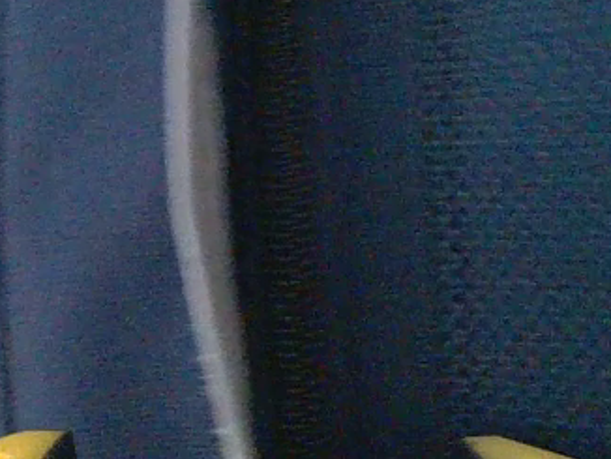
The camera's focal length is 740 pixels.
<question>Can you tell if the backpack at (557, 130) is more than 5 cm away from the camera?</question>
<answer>yes</answer>
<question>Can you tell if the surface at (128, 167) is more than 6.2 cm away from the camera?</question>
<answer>yes</answer>
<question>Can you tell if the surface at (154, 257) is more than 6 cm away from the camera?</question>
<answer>yes</answer>
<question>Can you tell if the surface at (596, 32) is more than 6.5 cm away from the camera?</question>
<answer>yes</answer>
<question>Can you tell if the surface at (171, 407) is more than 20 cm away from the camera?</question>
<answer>no</answer>
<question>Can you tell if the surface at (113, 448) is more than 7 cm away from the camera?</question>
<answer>yes</answer>
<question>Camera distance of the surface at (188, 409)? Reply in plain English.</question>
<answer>Looking through the camera, the surface at (188, 409) is about 10.2 cm away.</answer>
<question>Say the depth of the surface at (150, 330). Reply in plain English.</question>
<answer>The surface at (150, 330) is at a depth of 10.4 cm.</answer>
